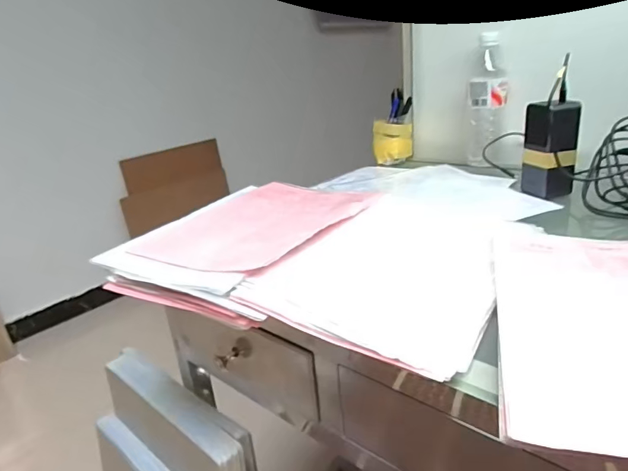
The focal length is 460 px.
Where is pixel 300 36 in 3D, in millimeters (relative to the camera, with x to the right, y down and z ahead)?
(-84, -1193, 2749)

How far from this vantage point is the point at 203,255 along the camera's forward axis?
530mm

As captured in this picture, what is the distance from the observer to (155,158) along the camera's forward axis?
2118 mm

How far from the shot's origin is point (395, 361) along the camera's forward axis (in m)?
0.337

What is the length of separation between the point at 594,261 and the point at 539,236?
7.0 cm

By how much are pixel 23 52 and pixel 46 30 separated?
0.175m

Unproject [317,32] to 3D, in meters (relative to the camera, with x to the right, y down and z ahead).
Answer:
(0.023, -1.196, 2.706)

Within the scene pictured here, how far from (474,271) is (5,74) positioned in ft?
8.981

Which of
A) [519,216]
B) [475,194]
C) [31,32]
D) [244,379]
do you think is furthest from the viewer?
[31,32]

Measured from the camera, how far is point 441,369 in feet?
1.068

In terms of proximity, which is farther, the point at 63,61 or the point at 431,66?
the point at 63,61

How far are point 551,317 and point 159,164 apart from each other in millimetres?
1999

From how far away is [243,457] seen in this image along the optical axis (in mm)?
571

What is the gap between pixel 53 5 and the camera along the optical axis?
2.260 m

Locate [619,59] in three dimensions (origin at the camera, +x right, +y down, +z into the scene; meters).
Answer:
(0.442, -0.254, 0.663)

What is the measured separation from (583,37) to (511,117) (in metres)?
0.164

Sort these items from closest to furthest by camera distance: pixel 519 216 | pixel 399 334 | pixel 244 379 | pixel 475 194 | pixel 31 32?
pixel 399 334 < pixel 244 379 < pixel 519 216 < pixel 475 194 < pixel 31 32

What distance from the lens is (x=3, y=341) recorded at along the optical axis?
1685 millimetres

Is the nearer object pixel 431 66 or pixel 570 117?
pixel 570 117

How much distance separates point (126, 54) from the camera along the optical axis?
8.333ft

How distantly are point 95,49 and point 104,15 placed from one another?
0.194m

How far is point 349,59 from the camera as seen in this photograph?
2716 millimetres

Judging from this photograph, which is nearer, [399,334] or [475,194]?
[399,334]
